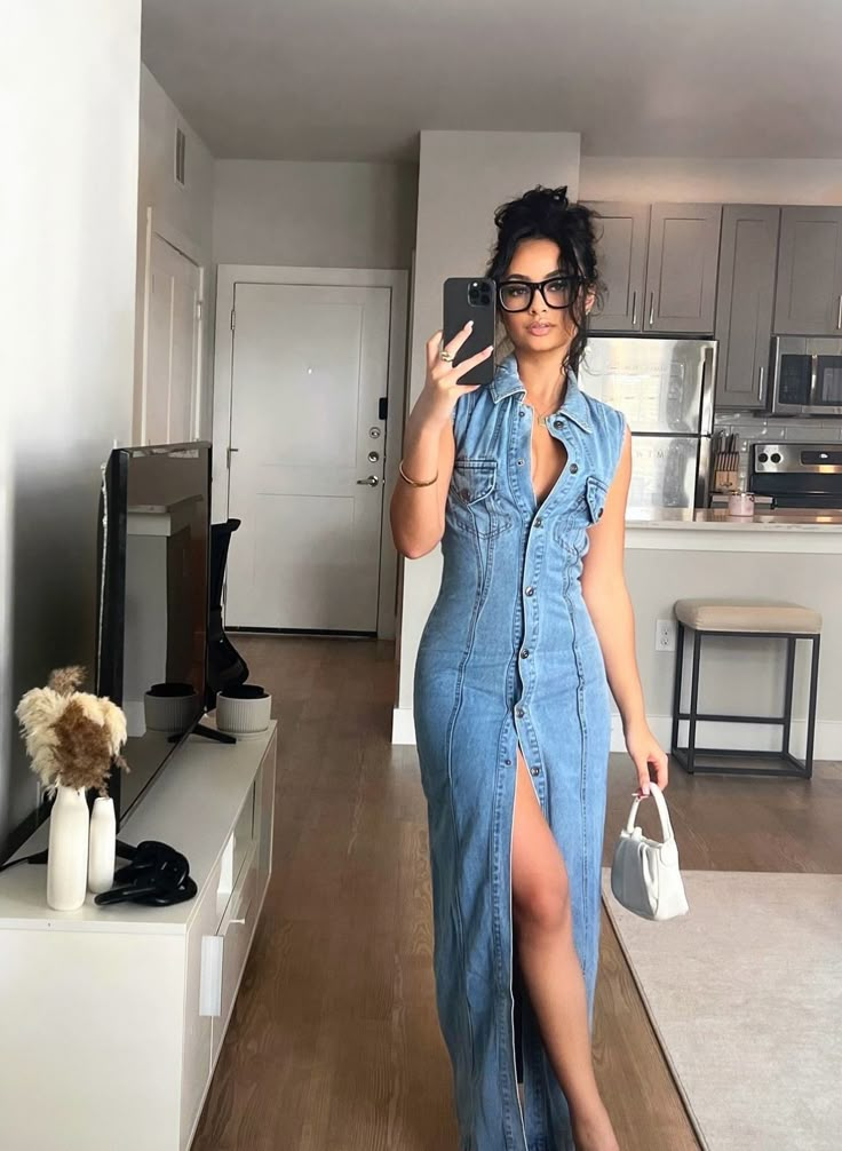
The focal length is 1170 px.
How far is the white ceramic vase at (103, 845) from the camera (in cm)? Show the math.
Edges: (104, 795), (101, 893)
Physical size ≈ 13.4 cm
Size in pixels = √((104 − 101)² + (893 − 795)²) = 98 px
Distance from the camera = focal length × physical size / size in pixels = 1170 × 13.4 / 98 = 160.0 cm
